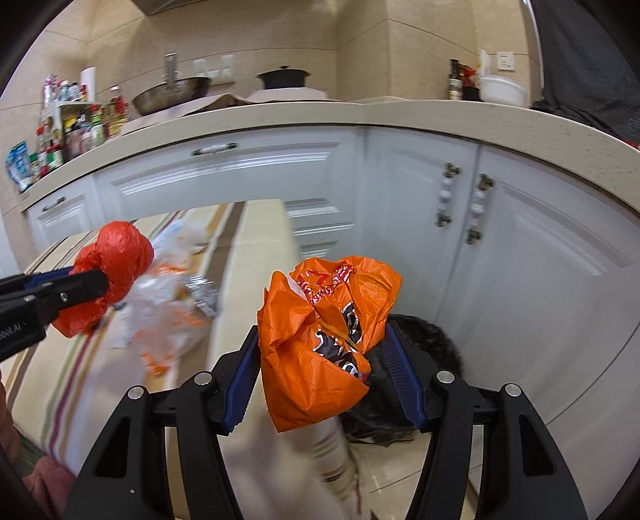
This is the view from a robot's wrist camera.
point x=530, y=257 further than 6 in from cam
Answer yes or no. yes
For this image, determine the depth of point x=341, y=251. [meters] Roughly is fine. 0.82 m or so.
